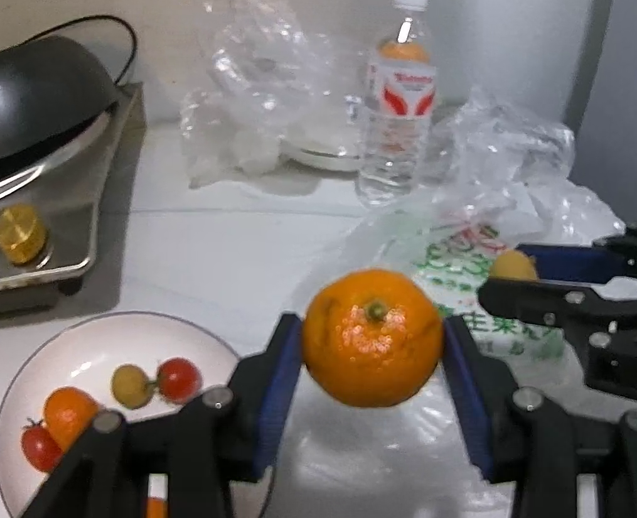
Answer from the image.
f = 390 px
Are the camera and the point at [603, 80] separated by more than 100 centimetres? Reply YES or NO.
NO.
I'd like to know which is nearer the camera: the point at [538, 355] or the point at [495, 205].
The point at [538, 355].
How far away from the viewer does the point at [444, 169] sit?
34.4 centimetres.
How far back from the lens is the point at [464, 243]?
32.3 centimetres.
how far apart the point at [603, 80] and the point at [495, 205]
51.7 centimetres.
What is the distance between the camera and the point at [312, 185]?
43.9 centimetres.
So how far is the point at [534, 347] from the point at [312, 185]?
29.4 centimetres.
